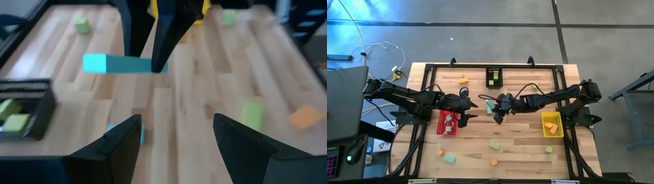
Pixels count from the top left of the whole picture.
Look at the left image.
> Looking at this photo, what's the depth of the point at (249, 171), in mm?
approx. 70 mm
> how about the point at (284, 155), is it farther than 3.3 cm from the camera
yes
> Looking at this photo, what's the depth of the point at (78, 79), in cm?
approx. 36.6 cm
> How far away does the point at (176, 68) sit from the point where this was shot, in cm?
approx. 38.5 cm
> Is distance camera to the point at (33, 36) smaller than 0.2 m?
no
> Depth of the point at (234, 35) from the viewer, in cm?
approx. 45.5 cm
